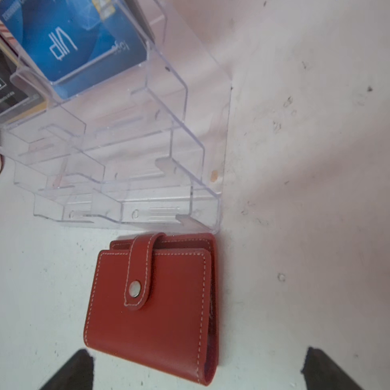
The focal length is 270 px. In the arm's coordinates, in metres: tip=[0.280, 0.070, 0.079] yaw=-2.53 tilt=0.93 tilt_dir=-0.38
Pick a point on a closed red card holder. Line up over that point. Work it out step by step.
Closed red card holder: pixel (155, 307)
Where the gripper would land: (265, 337)
Gap right in the picture ~ -0.066 m
Gap up in the picture ~ 0.013 m
Picture right, in the arm's axes = (cos(yaw), sin(yaw)) = (cos(-2.53), sin(-2.53)) = (-0.819, -0.574)
Picture up, in the arm's axes = (-sin(yaw), cos(yaw)) = (0.574, -0.819)
Move = gap right * picture right + gap up * picture up = -0.066 * (-0.819, -0.574) + 0.013 * (0.574, -0.819) = (0.062, 0.027) m
New position = tip + move = (0.280, 0.070) + (0.062, 0.027) = (0.342, 0.097) m
Distance to move = sqrt(0.062**2 + 0.027**2) = 0.068 m
Lined up to begin with (within 0.02 m)? 0.068 >= 0.02, so no
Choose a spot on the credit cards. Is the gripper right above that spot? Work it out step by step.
Credit cards: pixel (72, 34)
Where the gripper would land: (265, 337)
Gap right in the picture ~ -0.058 m
Gap up in the picture ~ 0.148 m
Picture right, in the arm's axes = (cos(yaw), sin(yaw)) = (cos(-2.53), sin(-2.53)) = (-0.819, -0.574)
Picture up, in the arm's axes = (-sin(yaw), cos(yaw)) = (0.574, -0.819)
Move = gap right * picture right + gap up * picture up = -0.058 * (-0.819, -0.574) + 0.148 * (0.574, -0.819) = (0.132, -0.088) m
New position = tip + move = (0.280, 0.070) + (0.132, -0.088) = (0.412, -0.018) m
Distance to move = sqrt(0.132**2 + (-0.088)**2) = 0.159 m
Lined up (within 0.02 m)? 0.159 >= 0.02, so no
